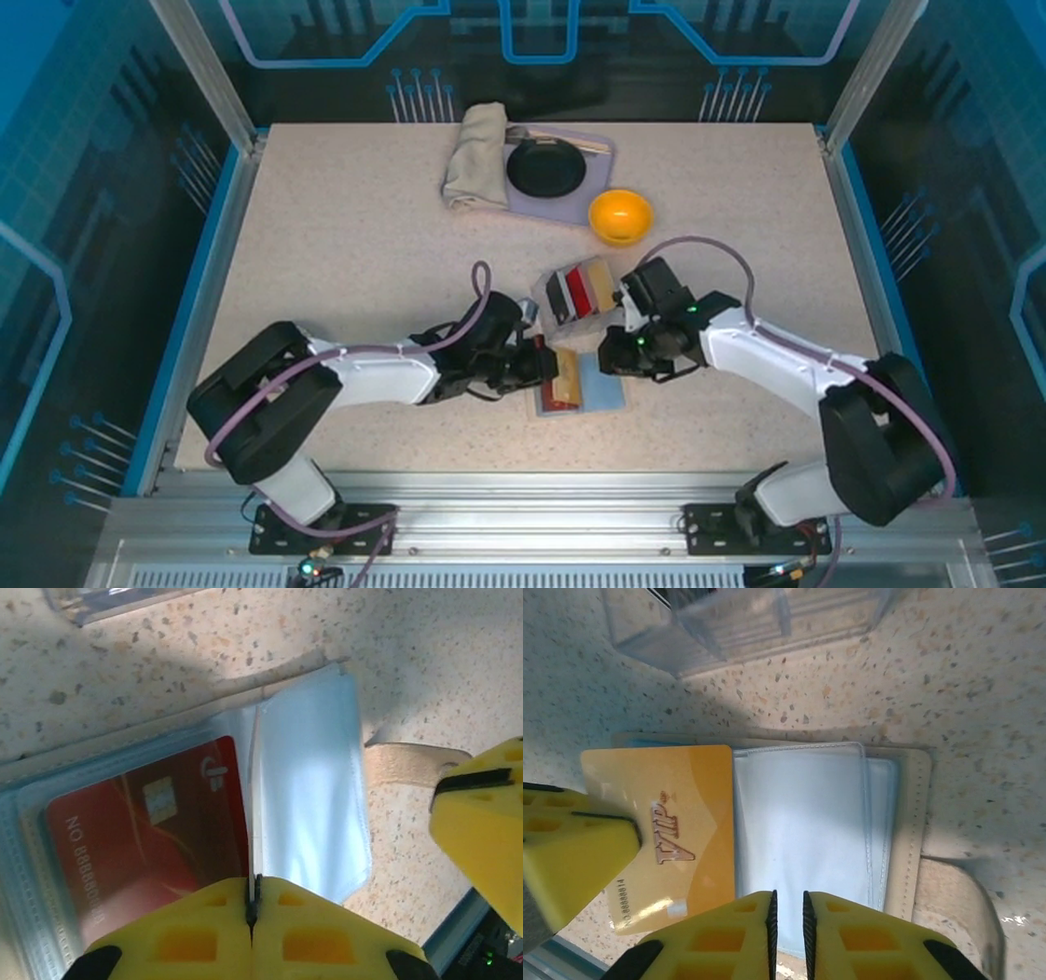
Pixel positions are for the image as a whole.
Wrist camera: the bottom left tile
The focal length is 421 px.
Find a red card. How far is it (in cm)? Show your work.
Pixel: (146, 835)
Edges: (57, 876), (242, 807)
Apparent size = √((242 - 57)² + (876 - 807)²) = 197 px
True size ≈ 5.4 cm
Distance = focal length · true size / apparent size = 421 · 5.4 / 197 = 11.5 cm
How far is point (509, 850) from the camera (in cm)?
10.6
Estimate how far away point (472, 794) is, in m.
0.122
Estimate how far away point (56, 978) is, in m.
0.103
